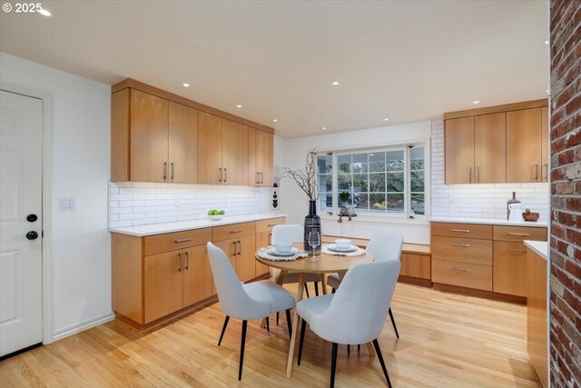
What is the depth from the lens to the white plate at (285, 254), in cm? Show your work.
Opposite edges: (267, 252), (299, 252)
Actual size across the line of sight ≈ 26.4 cm
Size in the image = 299 - 267 = 32 px
Focal length ≈ 270 px
Distance = focal length · actual size / size in the image = 270 · 26.4 / 32 = 222.8 cm
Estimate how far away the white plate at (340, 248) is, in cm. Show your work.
Opposite edges: (327, 247), (357, 248)
Actual size across the line of sight ≈ 26.9 cm
Size in the image = √((357 - 327)² + (248 - 247)²) = 30 px
Distance = focal length · actual size / size in the image = 270 · 26.9 / 30 = 242.1 cm
